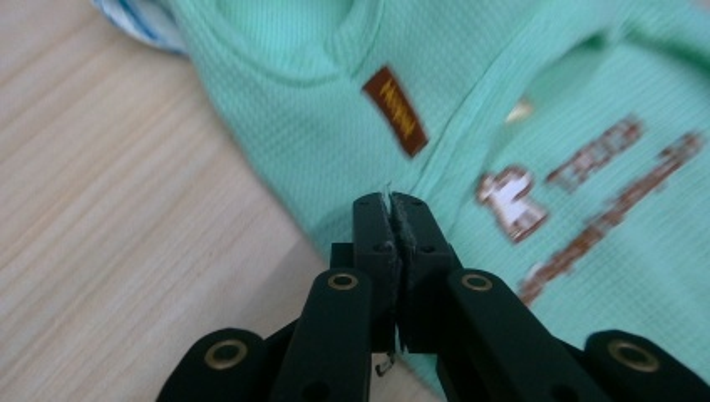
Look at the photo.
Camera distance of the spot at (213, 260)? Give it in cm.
About 11.4 cm
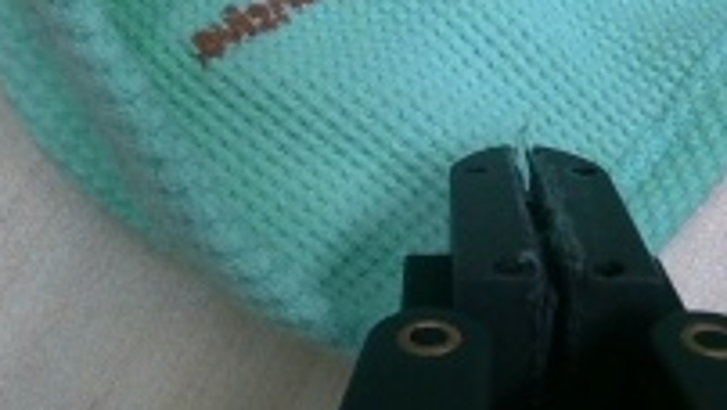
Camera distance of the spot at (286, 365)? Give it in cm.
About 10.1 cm
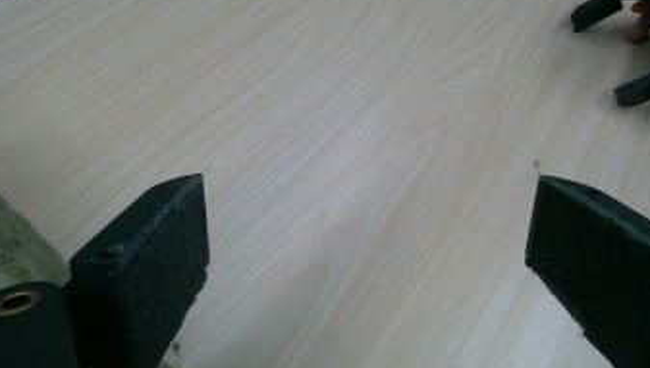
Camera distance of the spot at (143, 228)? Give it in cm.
About 7.3 cm
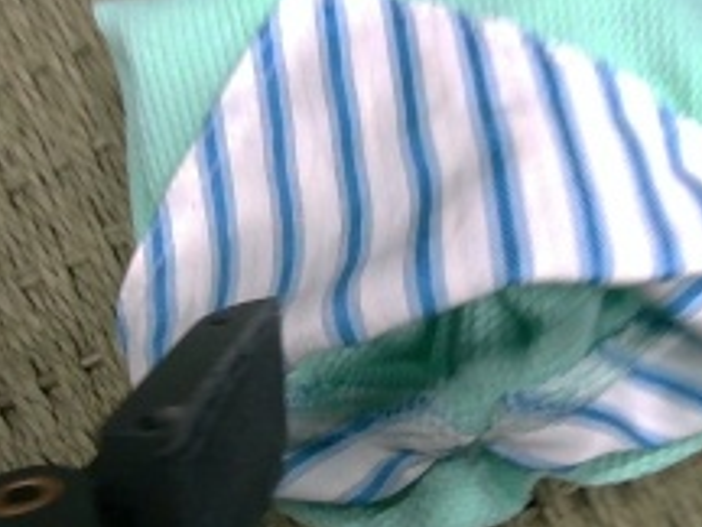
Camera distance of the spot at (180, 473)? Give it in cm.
About 6.8 cm
